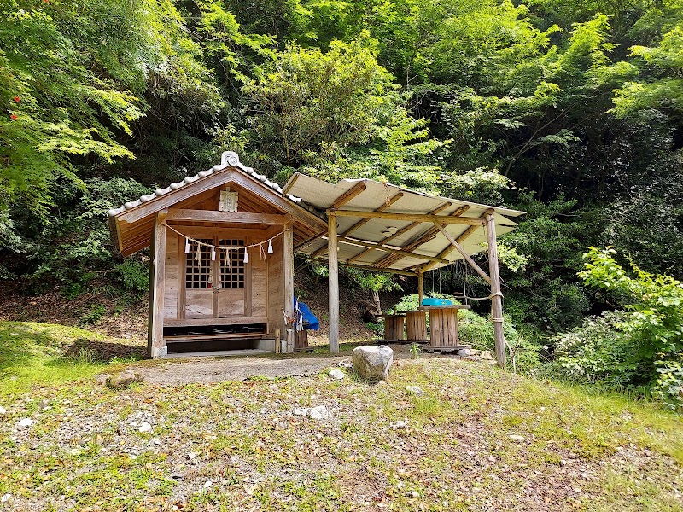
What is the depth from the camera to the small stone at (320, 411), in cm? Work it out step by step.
Edges: (308, 414), (329, 411)
True span across the line of sight ≈ 23.4 cm
Apparent span = √((329 − 308)² + (414 − 411)²) = 21 px
Focal length ≈ 430 px
Distance = focal length × true span / apparent span = 430 × 23.4 / 21 = 479.1 cm
